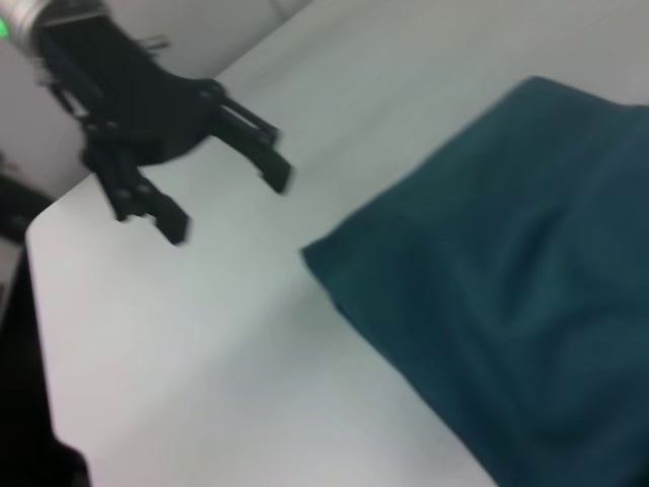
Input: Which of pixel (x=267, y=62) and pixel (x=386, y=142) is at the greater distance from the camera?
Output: Pixel (x=267, y=62)
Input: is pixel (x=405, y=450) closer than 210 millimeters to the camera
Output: No
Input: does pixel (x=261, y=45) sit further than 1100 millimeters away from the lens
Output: No
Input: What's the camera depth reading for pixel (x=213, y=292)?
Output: 511 millimeters
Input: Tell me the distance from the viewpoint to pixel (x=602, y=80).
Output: 450 millimeters
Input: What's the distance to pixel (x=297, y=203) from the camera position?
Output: 536 millimeters
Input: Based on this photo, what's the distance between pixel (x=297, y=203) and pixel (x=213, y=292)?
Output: 106 millimeters
